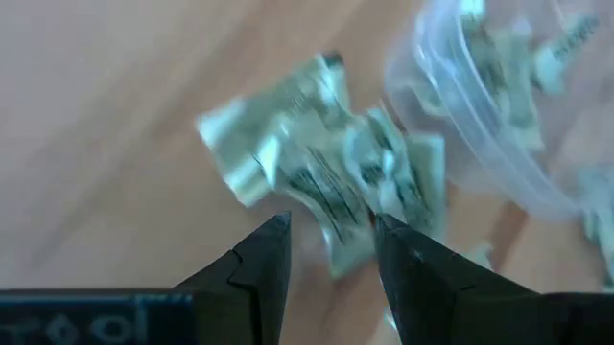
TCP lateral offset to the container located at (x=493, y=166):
right: 3.1in
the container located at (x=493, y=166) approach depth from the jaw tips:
1.7in
